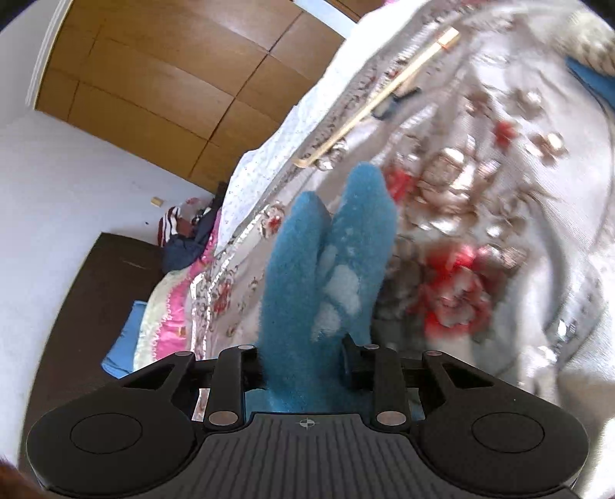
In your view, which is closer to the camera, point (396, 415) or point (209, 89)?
point (396, 415)

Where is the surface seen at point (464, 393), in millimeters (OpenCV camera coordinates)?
(40, 34, 61)

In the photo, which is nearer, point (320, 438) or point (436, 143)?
point (320, 438)

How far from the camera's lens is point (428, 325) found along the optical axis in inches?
9.10

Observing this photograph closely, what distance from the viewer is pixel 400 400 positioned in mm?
62

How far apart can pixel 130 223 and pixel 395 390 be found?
1.93 m

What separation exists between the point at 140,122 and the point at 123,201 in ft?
2.20

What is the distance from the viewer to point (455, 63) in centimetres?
29.4

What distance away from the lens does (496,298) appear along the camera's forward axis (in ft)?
0.63

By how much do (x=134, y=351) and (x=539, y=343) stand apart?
117.1cm

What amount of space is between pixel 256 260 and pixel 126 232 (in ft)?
4.40

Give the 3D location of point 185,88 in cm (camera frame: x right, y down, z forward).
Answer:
(-88.4, -124.5, 161.7)

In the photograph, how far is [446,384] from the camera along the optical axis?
0.07 metres

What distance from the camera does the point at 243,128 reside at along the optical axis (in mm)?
1916

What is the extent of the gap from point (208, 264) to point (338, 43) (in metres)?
1.72

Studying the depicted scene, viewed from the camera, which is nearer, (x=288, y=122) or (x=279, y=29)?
(x=288, y=122)

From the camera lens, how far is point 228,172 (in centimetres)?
217.7

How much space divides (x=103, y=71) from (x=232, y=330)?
7.257ft

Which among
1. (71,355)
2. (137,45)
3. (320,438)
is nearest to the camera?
(320,438)

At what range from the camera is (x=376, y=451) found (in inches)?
1.84

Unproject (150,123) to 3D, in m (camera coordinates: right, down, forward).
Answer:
(-1.216, -1.073, 1.747)

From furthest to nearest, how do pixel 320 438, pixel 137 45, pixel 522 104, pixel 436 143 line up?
pixel 137 45 → pixel 436 143 → pixel 522 104 → pixel 320 438

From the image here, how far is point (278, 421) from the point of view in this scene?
57 mm
